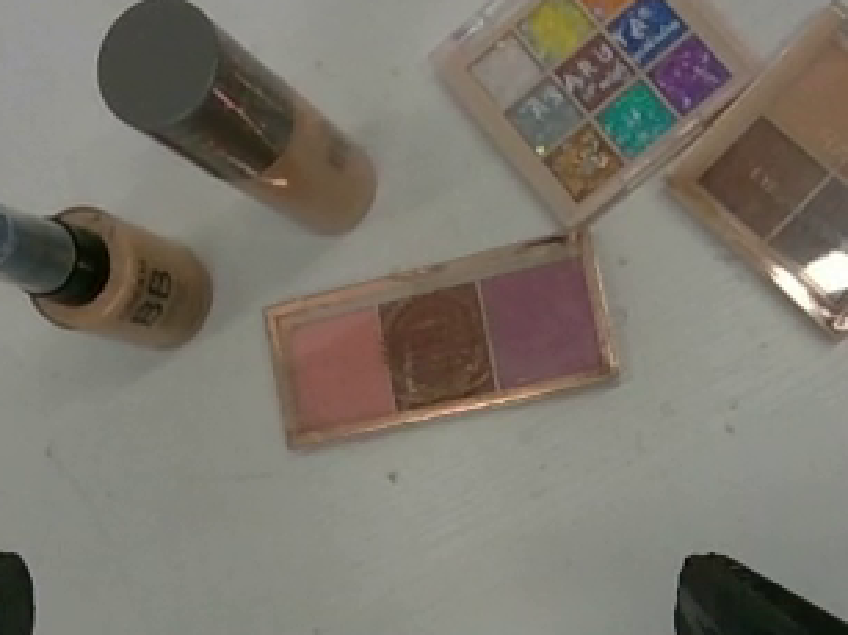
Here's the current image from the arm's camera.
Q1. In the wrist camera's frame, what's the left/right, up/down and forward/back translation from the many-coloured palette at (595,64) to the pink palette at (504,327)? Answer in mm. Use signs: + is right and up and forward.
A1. (-27, -77, +5)

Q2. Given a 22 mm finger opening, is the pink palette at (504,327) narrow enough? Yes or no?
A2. No.

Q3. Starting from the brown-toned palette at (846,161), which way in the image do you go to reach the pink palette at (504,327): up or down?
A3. down

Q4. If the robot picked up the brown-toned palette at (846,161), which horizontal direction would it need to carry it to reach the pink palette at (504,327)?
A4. left

